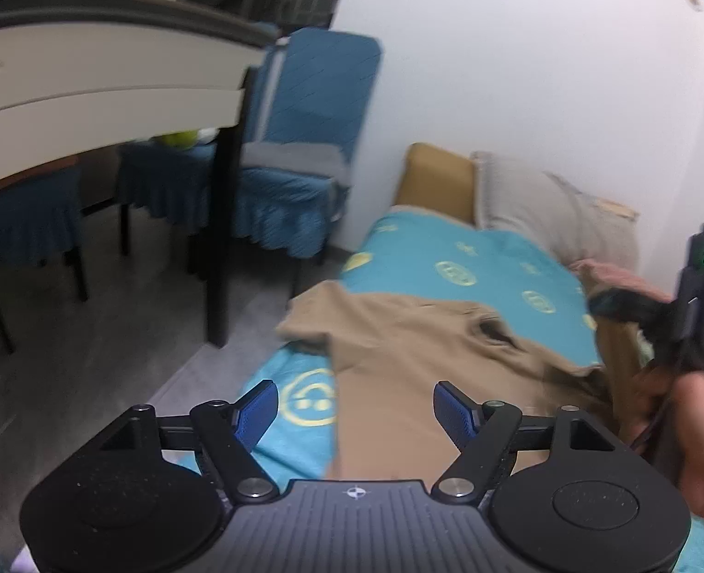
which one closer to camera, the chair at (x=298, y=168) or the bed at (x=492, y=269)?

The bed is nearer the lens.

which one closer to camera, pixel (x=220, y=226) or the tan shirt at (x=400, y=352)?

The tan shirt at (x=400, y=352) is nearer the lens.

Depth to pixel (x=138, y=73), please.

It's roughly 29.8 cm from the lens.

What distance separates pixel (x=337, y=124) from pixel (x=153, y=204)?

It's about 69.5 cm.

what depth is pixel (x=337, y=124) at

Roughly 114.2 cm from the viewpoint.

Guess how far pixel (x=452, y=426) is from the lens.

It's roughly 11.2 cm from the lens.

